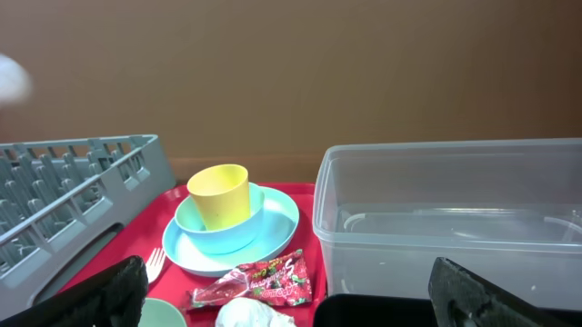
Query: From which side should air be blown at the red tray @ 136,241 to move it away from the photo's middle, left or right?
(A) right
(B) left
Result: A
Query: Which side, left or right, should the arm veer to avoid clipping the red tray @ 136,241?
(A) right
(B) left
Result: A
